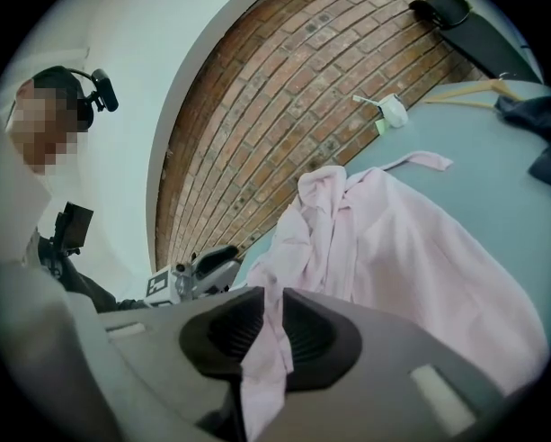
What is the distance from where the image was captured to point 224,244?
856 millimetres

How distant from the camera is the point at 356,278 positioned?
0.537 ft

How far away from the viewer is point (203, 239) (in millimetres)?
882

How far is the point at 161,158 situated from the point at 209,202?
0.340 metres

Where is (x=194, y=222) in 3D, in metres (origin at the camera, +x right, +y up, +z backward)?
(-0.528, -0.012, -0.806)

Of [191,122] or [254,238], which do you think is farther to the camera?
[254,238]

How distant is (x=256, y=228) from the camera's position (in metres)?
0.719

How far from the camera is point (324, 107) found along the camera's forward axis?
0.366 metres

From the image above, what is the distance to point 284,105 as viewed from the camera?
1.272 feet

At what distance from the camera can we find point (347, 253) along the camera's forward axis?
7.98 inches

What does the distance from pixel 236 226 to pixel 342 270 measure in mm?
641

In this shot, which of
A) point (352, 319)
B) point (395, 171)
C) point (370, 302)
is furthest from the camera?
point (395, 171)

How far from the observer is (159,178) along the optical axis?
60.8 centimetres

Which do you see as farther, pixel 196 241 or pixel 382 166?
pixel 196 241

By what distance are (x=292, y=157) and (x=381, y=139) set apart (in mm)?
320

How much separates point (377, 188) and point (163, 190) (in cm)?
104.7

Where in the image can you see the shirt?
(408,253)

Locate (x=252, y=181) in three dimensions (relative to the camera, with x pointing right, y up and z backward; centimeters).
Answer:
(-10.3, 17.4, -57.6)
